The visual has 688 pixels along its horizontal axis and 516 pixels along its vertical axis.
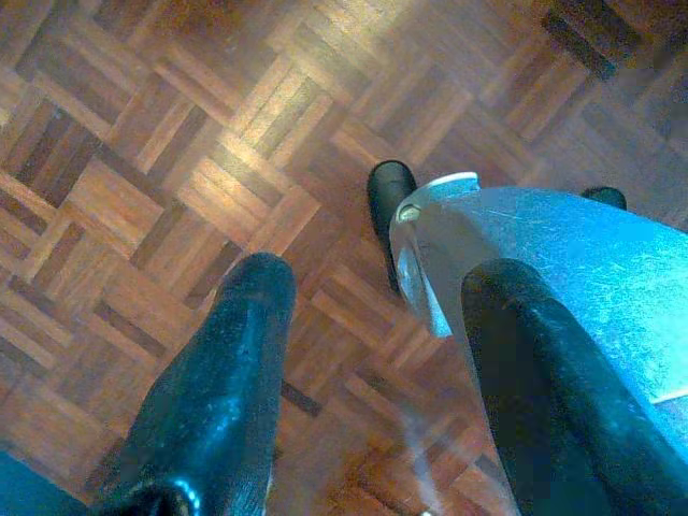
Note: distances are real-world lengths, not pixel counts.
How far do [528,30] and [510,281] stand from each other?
623 mm

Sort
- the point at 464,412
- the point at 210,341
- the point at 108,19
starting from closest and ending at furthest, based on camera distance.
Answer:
the point at 210,341 < the point at 108,19 < the point at 464,412

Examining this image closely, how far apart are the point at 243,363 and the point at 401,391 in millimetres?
661

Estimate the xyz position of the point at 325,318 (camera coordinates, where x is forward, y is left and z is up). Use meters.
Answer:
(0.663, 0.029, -0.095)

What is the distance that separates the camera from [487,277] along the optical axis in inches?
3.63

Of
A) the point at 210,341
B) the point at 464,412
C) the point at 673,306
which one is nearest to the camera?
the point at 210,341

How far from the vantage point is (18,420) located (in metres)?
0.70

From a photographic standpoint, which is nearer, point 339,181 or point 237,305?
point 237,305

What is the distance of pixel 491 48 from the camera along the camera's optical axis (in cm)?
58.6

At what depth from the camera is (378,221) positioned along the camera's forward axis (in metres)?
0.61

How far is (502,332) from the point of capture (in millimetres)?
81

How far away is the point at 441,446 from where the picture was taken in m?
0.70

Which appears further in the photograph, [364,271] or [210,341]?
[364,271]

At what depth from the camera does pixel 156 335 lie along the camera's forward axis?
2.213ft

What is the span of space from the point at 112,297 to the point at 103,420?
20.9cm

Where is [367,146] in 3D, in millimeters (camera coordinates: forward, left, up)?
(610, -32, 154)

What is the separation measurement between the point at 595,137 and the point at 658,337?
0.60m

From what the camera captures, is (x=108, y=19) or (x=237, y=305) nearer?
(x=237, y=305)

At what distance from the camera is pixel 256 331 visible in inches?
2.70

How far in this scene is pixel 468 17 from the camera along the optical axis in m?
0.58

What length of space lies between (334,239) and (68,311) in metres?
0.43

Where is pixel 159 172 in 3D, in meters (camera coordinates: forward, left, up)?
(0.626, 0.266, 0.121)

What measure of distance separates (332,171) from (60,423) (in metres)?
0.59
